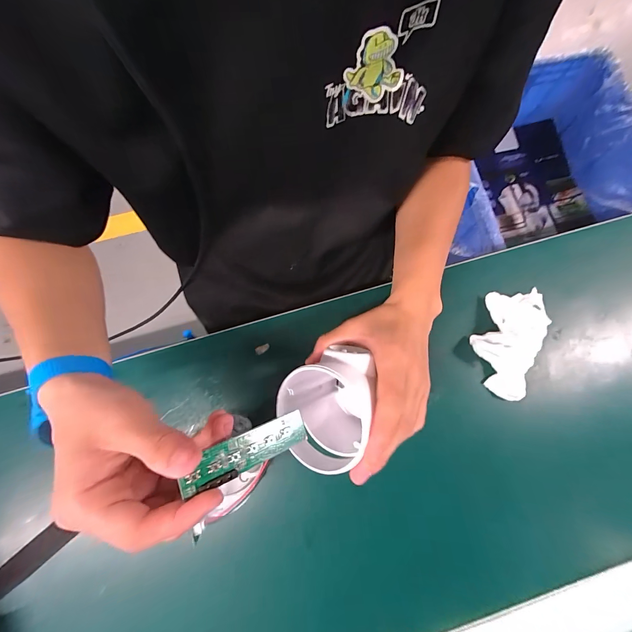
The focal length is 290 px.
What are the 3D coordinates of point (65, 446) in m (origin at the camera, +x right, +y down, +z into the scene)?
(-0.142, 0.074, 0.162)

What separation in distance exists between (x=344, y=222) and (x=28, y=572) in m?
0.492

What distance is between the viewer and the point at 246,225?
0.370 metres

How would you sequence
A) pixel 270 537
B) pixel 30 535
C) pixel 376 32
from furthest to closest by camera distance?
pixel 270 537 → pixel 30 535 → pixel 376 32

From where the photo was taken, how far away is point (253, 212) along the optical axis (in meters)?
0.368

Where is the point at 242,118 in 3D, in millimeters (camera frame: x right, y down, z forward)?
(-83, -222, 323)

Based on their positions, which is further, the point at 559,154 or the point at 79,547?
the point at 559,154

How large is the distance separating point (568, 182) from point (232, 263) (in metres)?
0.959

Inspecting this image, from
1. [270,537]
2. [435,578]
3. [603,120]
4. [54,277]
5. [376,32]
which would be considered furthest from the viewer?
[603,120]

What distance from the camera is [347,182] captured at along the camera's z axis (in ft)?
1.178

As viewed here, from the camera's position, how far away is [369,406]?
20.1 centimetres

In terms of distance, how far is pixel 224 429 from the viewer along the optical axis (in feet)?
0.601

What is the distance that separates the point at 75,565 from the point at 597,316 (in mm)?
647

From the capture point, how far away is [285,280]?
393mm

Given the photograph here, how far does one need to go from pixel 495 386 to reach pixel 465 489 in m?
0.172

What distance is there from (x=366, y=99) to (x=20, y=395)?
548 millimetres

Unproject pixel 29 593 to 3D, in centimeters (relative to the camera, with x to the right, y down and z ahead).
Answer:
(-27.2, 26.3, 27.3)

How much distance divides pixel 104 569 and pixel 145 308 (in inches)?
12.28

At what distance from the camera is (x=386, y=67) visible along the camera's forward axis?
21.6 cm

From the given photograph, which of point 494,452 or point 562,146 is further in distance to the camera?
point 562,146

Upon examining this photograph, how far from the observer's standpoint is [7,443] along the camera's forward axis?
357mm

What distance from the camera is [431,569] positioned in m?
0.362
